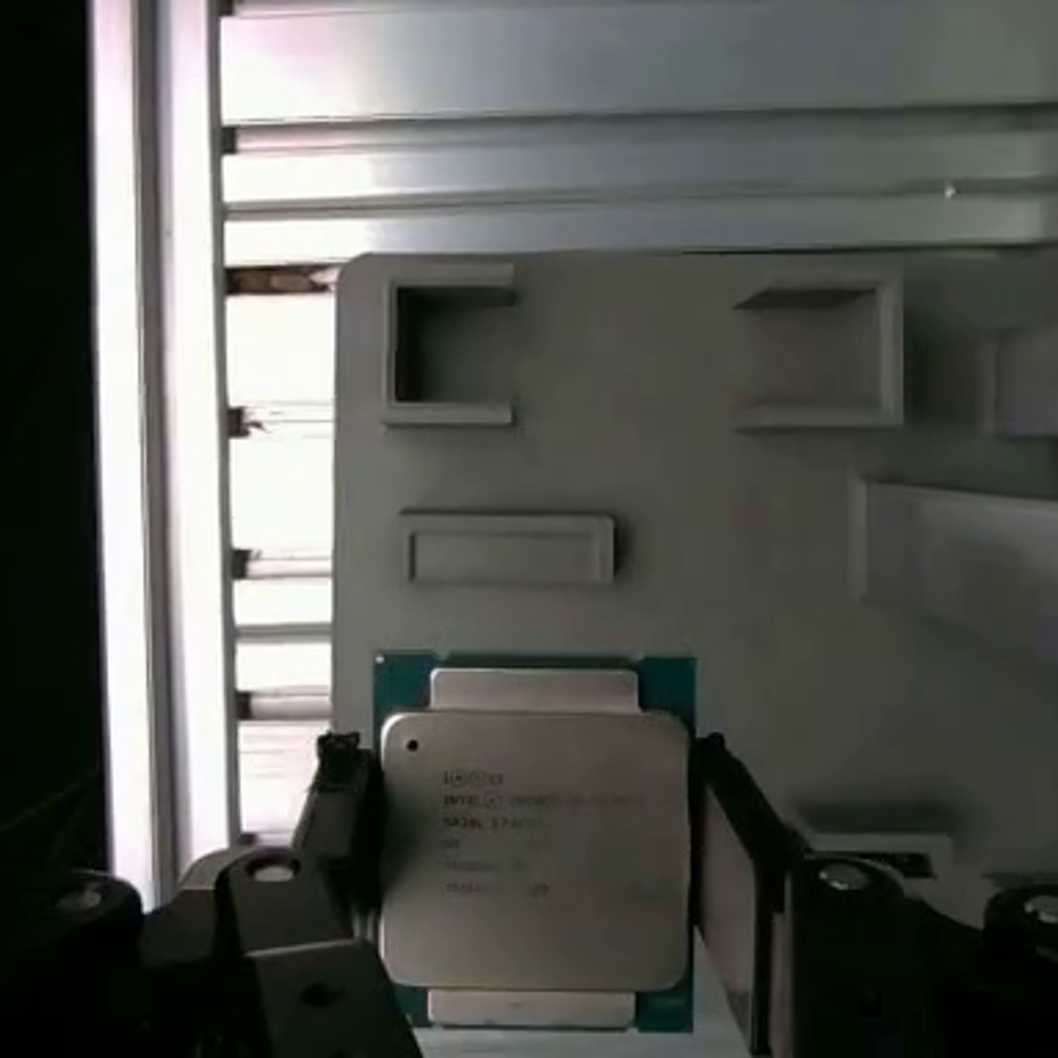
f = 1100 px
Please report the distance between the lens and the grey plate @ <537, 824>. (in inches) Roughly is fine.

Seen from the camera, the grey plate @ <537, 824> lies at a depth of 6 inches.

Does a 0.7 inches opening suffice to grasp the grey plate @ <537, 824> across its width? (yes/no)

no

